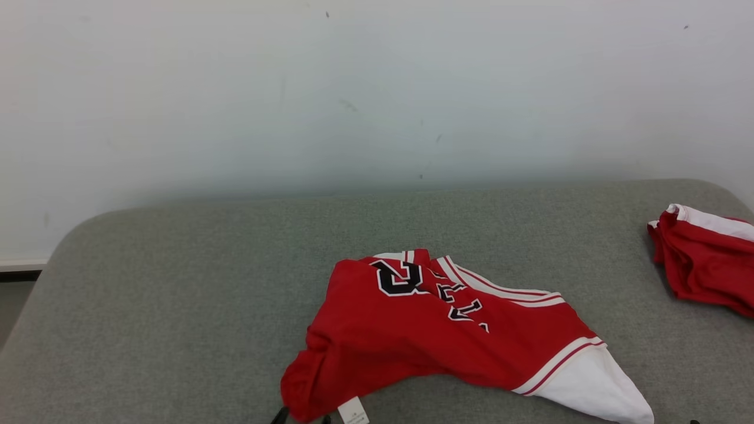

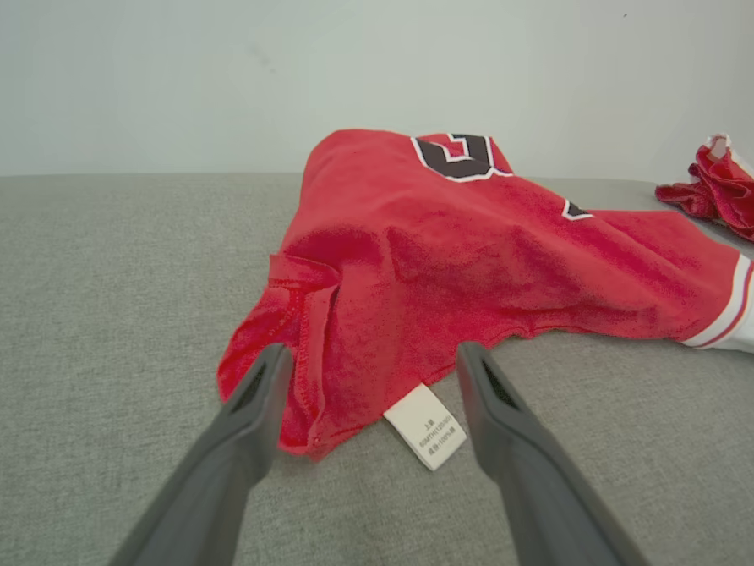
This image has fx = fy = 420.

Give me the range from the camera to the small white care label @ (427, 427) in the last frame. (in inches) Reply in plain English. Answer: 6.9 in from the camera.
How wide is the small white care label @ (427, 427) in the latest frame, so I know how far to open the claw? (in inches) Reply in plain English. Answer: It's about 1.2 in across.
